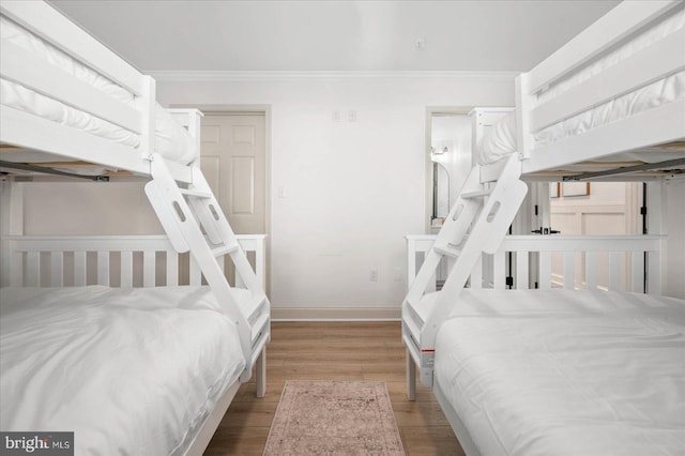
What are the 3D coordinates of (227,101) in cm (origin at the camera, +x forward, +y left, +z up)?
(342, 107, 118)

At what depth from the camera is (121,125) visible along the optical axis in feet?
3.72

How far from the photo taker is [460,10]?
8.24 feet

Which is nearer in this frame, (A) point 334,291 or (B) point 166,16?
(B) point 166,16

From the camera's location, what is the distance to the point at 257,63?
10.6 ft

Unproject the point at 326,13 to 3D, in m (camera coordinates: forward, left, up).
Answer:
(2.55, 0.11, 1.48)

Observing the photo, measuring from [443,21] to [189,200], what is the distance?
2174mm

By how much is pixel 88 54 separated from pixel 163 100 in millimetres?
2740

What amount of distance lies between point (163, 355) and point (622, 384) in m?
1.06

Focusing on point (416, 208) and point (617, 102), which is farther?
point (416, 208)

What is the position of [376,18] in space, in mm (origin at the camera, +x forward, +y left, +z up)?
(2605, -238, 1477)

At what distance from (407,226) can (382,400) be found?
72.0 inches

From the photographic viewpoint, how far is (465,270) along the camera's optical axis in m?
1.29

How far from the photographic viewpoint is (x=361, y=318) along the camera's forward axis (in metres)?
3.39

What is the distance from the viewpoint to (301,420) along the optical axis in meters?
1.68

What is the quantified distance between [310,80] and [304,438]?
291cm

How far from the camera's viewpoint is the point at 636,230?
9.10 feet

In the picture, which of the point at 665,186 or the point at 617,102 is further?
the point at 665,186

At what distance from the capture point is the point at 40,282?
2.12 metres

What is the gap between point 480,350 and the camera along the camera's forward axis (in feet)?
3.26

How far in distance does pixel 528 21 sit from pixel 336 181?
189 cm

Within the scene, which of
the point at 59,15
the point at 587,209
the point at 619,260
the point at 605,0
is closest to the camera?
the point at 59,15

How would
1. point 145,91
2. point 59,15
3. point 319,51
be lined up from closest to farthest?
point 59,15
point 145,91
point 319,51
